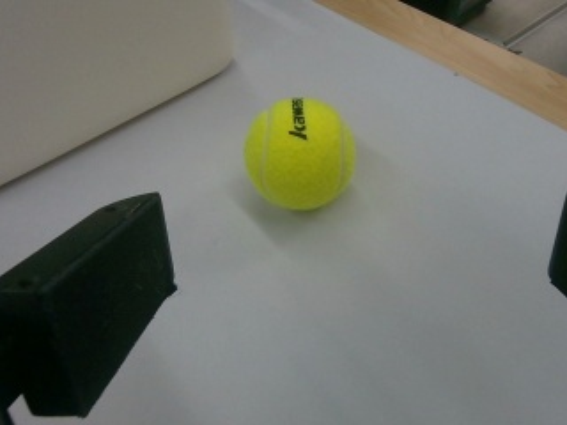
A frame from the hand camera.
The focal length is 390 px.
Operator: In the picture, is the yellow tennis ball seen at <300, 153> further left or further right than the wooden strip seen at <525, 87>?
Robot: left
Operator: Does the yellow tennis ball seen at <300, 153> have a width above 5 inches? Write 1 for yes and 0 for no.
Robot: 0
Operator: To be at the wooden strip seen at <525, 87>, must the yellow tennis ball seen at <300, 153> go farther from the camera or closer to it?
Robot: farther
